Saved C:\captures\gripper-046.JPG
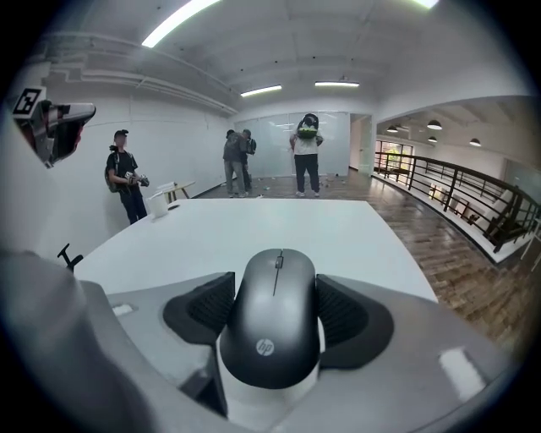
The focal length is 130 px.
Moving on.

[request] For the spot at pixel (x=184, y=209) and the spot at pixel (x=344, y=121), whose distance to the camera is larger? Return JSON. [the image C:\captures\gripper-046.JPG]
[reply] {"value": "spot at pixel (x=344, y=121)"}
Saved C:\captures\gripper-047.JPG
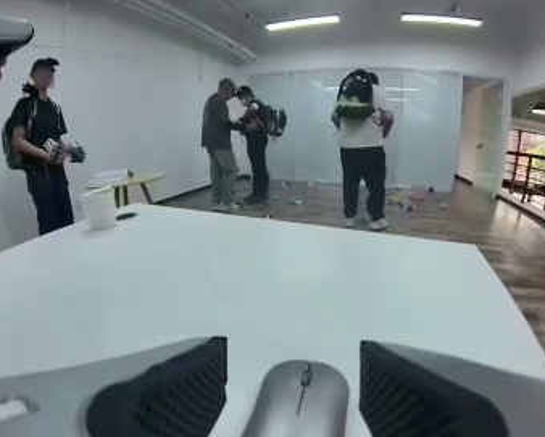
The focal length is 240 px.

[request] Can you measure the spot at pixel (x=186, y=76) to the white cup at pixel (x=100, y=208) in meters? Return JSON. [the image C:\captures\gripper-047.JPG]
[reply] {"value_m": 3.68}
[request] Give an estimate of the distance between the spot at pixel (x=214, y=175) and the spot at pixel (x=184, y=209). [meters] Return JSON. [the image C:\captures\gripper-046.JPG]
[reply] {"value_m": 3.70}
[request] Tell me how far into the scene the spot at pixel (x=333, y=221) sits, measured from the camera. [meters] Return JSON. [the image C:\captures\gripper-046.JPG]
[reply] {"value_m": 0.28}
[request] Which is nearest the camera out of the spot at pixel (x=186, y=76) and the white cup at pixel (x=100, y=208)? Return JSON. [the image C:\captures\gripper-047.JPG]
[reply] {"value": "white cup at pixel (x=100, y=208)"}
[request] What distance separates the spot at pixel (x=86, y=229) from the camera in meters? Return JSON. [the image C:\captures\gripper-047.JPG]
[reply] {"value_m": 0.49}
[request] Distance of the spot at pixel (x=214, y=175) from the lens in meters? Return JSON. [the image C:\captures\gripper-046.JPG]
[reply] {"value_m": 3.59}
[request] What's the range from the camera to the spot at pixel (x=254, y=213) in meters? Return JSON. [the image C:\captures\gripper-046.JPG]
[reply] {"value_m": 0.35}
